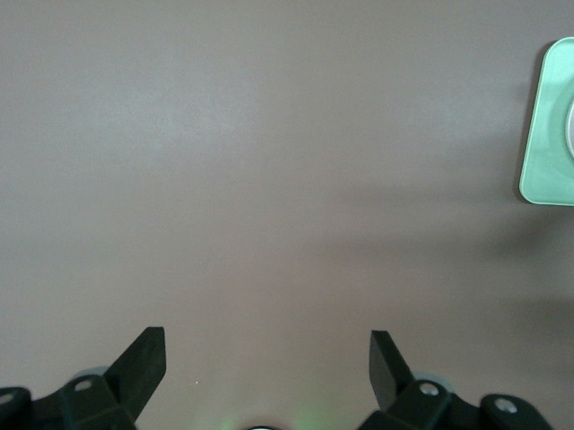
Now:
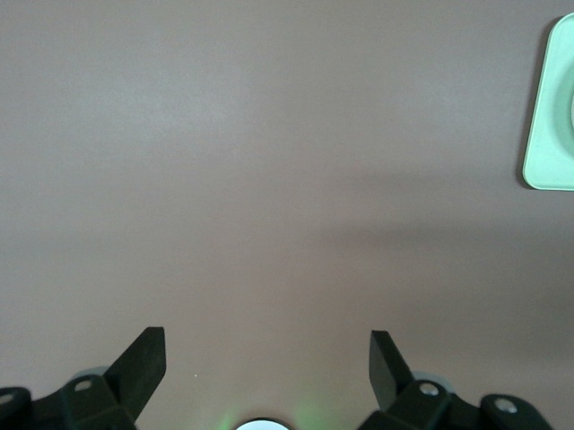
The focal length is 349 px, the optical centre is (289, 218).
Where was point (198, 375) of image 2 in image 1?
[199, 382]
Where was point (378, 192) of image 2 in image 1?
[379, 203]
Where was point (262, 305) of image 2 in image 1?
[264, 313]
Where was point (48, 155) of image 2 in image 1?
[60, 161]
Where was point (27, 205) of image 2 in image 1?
[37, 209]
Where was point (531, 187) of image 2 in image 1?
[527, 202]
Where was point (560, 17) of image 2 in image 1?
[554, 41]
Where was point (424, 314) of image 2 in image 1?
[423, 325]
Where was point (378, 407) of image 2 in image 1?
on the gripper
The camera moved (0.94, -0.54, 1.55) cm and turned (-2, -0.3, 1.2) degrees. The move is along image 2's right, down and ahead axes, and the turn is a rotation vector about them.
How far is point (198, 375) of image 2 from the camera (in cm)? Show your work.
Same point in image 1: (199, 382)
Lens distortion: small
Corrected for the turn = (199, 382) rotated by (2, 0.3, -1.2) degrees = (206, 369)
Parallax in x = 206 - 198 = 8 px, too small to triangulate
Depth by eye: about 66.0 cm
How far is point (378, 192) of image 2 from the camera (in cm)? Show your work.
Same point in image 1: (379, 203)
Lens distortion: small
Corrected for the turn = (379, 203) rotated by (2, 0.3, -1.2) degrees = (381, 189)
Parallax in x = 381 - 378 = 3 px, too small to triangulate
Depth by eye: about 58.5 cm
